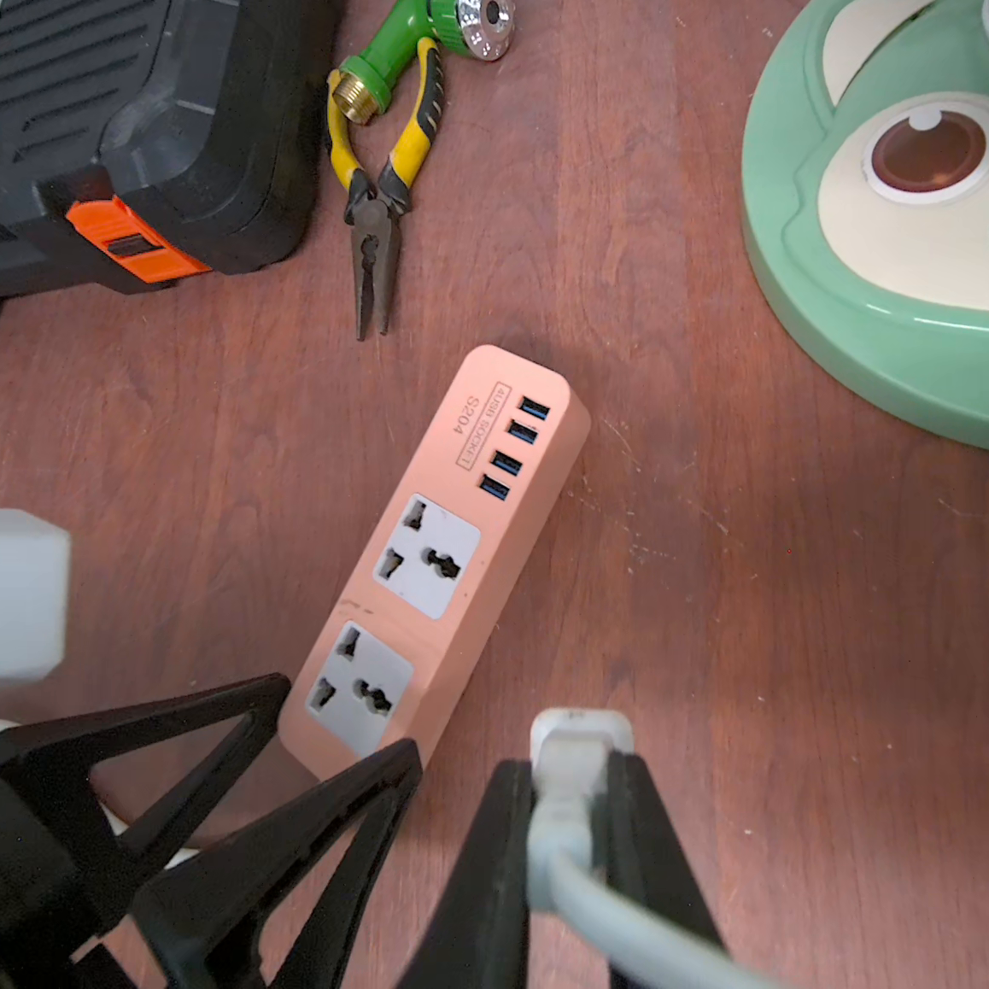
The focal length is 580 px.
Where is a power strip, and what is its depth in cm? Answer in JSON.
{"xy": [381, 681], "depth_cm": 20.9}
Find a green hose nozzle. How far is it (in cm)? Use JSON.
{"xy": [455, 4], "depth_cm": 29.1}
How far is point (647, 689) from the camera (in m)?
0.211
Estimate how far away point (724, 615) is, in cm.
21.1
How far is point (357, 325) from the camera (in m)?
0.288
